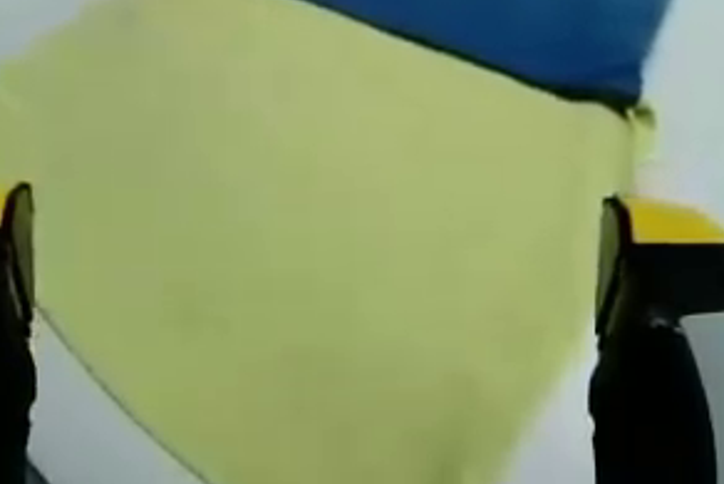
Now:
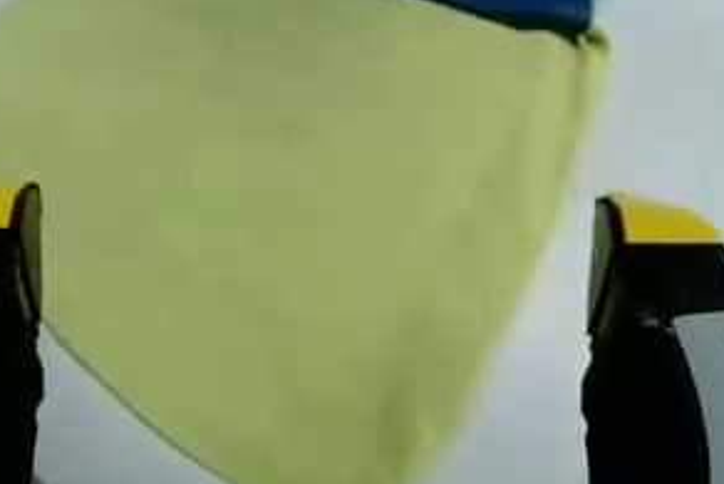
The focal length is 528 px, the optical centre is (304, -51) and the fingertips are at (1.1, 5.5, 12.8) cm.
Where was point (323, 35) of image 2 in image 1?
[367, 92]
